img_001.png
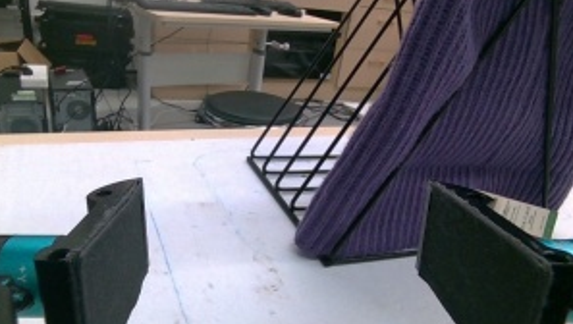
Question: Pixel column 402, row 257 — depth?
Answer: 28.3 centimeters

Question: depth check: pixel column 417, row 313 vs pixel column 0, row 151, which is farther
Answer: Pixel column 0, row 151

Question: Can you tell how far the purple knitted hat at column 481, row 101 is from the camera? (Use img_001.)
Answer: 26.1 centimeters

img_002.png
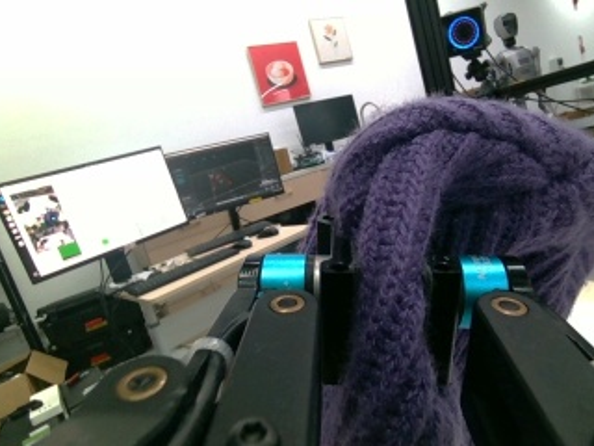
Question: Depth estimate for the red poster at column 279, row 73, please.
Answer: 339.5 centimeters

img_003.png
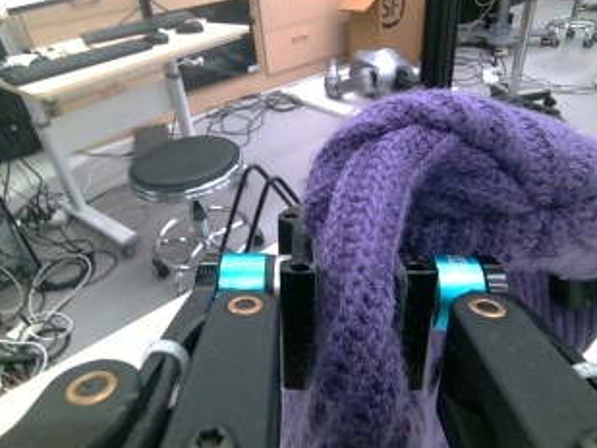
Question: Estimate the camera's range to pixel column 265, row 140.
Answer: 223.6 centimeters

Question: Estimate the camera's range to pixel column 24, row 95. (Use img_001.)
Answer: 128.0 centimeters

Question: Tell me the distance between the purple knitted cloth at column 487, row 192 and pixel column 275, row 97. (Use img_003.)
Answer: 277.2 centimeters

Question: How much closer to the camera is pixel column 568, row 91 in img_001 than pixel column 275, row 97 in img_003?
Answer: 245.0 centimeters

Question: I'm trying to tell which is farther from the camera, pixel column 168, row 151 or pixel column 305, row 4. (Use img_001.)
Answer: Pixel column 305, row 4

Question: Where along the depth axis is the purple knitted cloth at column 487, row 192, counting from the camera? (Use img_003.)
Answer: 9.6 centimeters

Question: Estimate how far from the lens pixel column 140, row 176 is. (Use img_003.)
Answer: 110.9 centimeters

